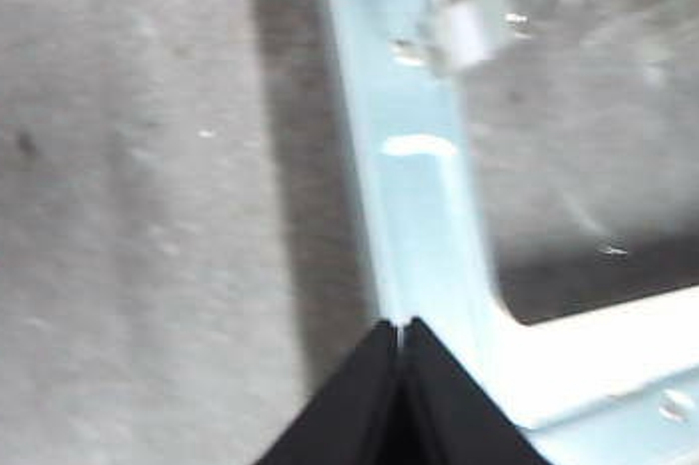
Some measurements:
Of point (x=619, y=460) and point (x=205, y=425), point (x=205, y=425) is lower.
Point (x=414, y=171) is 4.0 centimetres above the counter.
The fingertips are 9.5 centimetres off the counter.
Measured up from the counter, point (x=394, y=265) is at 4.0 centimetres.
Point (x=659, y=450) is 4.2 centimetres above the counter.
